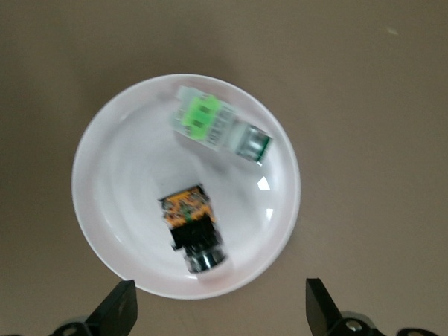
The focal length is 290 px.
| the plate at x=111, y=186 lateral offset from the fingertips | left: 99 millimeters |
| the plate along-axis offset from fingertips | 90 millimeters |
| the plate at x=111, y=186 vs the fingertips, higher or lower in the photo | higher |
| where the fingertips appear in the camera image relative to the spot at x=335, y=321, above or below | above |
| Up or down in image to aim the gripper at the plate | up |
